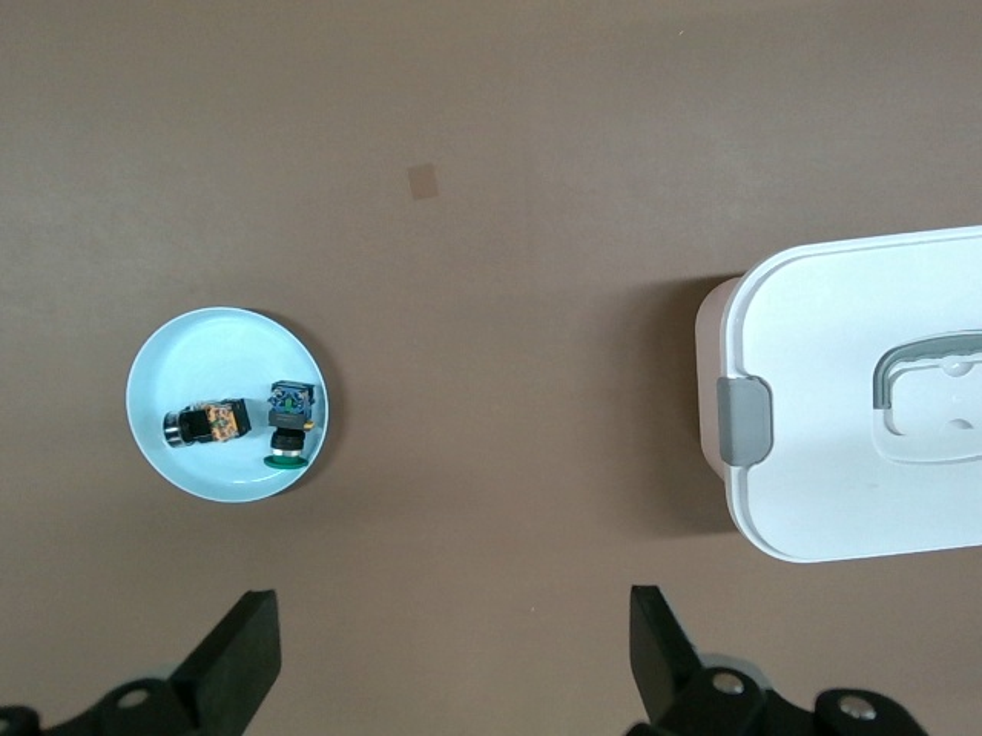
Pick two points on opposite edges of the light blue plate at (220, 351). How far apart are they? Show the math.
Real size ≈ 18.1 cm
Opposite edges: (159, 472), (294, 338)
Size in pixels = √((294 − 159)² + (472 − 338)²) = 190 px
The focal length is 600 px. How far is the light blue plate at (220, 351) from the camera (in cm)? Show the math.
Depth = focal length × real size / size in pixels = 600 × 18.1 / 190 = 57.2 cm
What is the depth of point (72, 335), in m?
0.552
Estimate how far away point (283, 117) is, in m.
0.526
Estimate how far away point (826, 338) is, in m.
0.409
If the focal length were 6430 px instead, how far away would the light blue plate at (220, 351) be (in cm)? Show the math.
Depth = focal length × real size / size in pixels = 6430 × 18.1 / 190 = 612.5 cm
